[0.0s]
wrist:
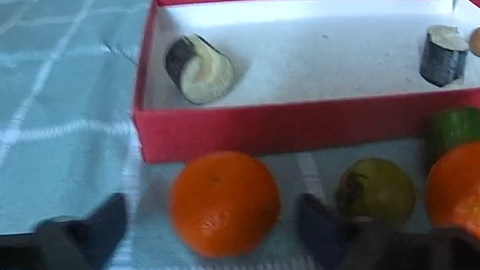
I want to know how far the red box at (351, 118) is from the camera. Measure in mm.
190 mm
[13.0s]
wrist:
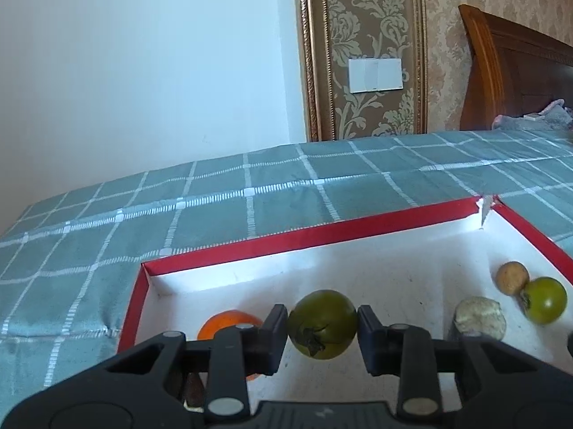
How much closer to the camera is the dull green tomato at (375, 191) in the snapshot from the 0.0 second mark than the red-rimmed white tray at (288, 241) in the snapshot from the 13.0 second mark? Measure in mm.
118 mm
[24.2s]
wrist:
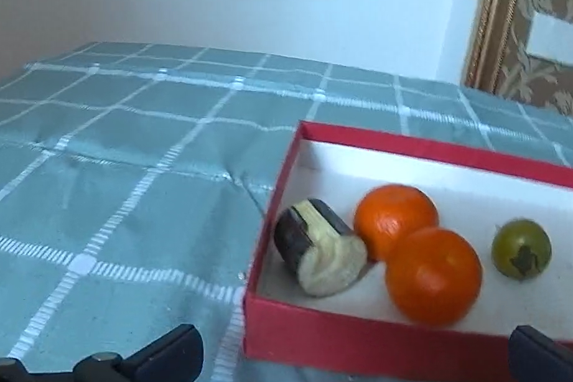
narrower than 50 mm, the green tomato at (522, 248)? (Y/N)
Y
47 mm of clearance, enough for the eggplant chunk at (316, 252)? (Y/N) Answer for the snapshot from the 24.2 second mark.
Y
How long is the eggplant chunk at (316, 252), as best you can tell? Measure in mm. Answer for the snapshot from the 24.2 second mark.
47 mm
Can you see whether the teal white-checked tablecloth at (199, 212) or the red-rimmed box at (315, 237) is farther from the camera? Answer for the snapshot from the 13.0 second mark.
The teal white-checked tablecloth
